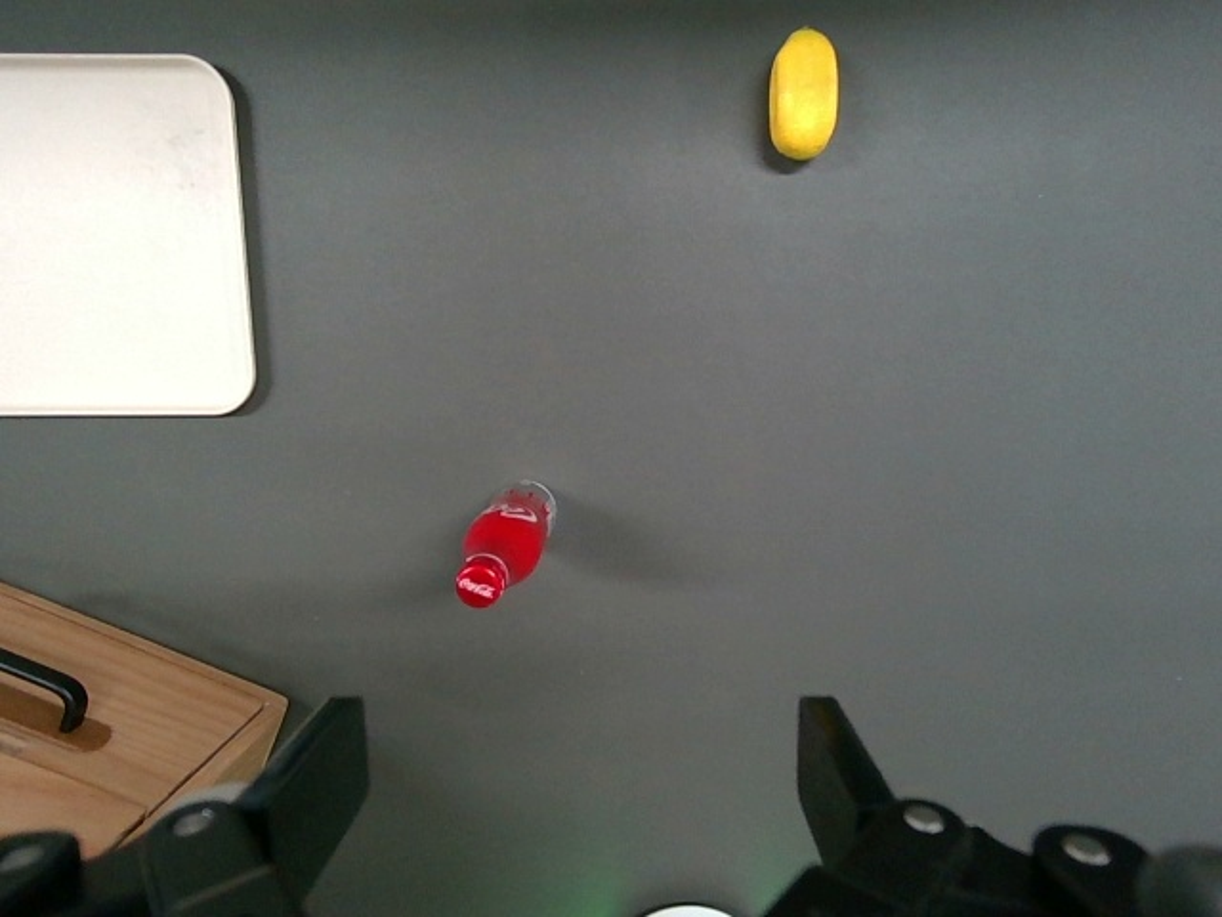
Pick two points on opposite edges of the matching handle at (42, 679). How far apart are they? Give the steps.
True size ≈ 6.9 cm
Endpoints: (17, 654), (83, 720)
Size in pixels = √((83 − 17)² + (720 − 654)²) = 93 px
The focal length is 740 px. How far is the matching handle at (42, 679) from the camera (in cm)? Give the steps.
Depth = focal length × true size / size in pixels = 740 × 6.9 / 93 = 54.9 cm
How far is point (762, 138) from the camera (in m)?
0.559
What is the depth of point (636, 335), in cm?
58.3
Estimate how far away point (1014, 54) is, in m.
0.550
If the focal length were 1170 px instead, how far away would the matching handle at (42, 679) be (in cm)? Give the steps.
Depth = focal length × true size / size in pixels = 1170 × 6.9 / 93 = 86.8 cm
